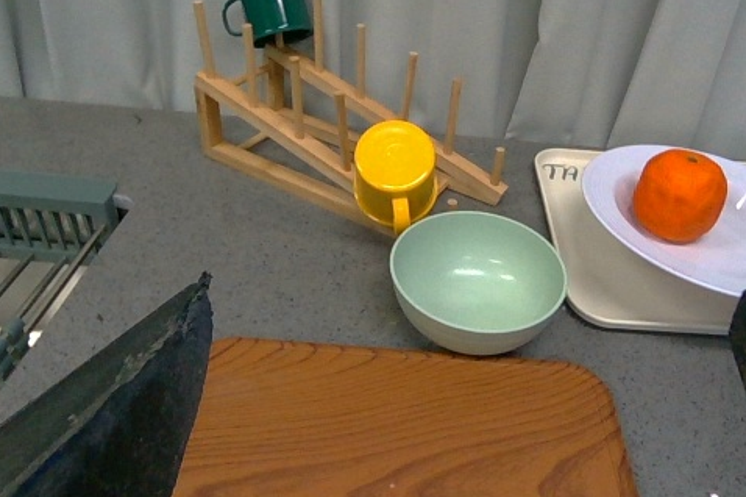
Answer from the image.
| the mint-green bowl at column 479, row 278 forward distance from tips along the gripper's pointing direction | 34.7 cm. |
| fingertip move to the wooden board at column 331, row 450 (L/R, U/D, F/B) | 5.9 cm left, 27.1 cm down, 18.1 cm forward. |
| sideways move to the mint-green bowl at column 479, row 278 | 5.1 cm right. |
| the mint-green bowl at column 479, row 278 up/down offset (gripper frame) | 26.3 cm down. |
